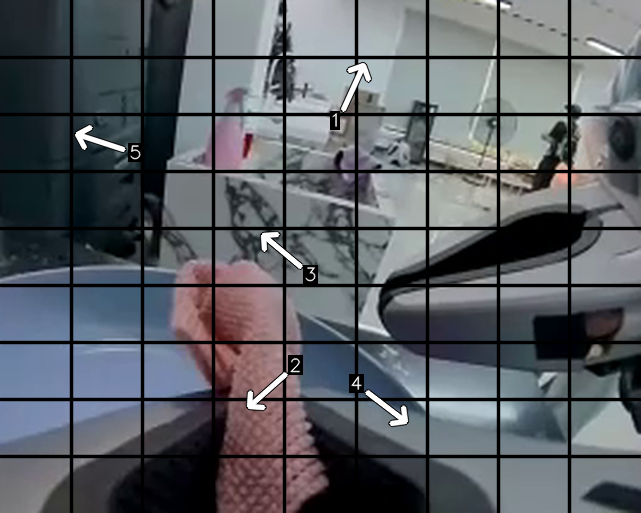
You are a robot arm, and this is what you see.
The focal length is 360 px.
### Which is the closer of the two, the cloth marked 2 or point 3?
the cloth marked 2

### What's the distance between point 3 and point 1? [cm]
about 499.8 cm

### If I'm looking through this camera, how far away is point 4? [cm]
about 8.2 cm

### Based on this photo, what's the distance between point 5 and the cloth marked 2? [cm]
about 79.8 cm

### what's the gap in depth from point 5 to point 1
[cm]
about 419.1 cm

